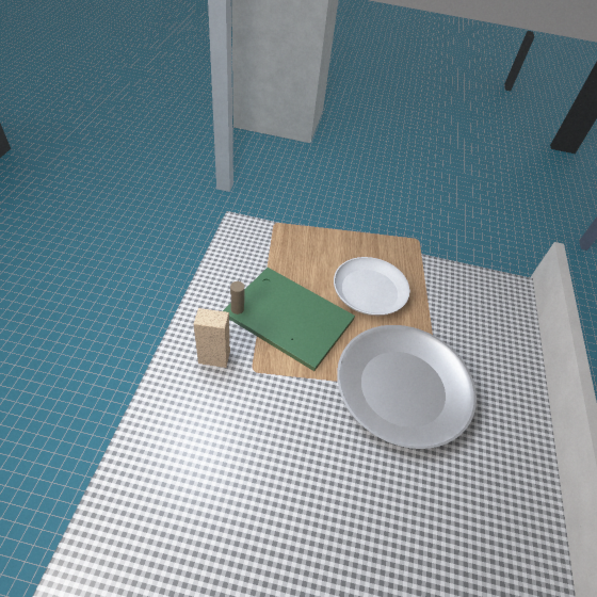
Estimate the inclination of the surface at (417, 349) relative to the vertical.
71°
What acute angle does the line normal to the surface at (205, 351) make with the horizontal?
0°
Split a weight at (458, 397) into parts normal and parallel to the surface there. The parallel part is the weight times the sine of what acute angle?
22°
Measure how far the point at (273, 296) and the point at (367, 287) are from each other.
20.7 cm
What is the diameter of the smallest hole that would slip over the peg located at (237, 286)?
2.6 cm
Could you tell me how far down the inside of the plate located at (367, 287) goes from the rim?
1.9 cm
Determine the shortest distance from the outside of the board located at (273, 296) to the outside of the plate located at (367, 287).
1.0 cm
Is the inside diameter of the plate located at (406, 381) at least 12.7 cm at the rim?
Yes
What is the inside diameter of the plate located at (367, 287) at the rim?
15.7 cm
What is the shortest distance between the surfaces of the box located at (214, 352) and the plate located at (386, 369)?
19.9 cm
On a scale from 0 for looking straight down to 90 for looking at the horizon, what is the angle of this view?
40°
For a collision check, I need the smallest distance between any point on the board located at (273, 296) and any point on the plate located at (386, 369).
2.8 cm
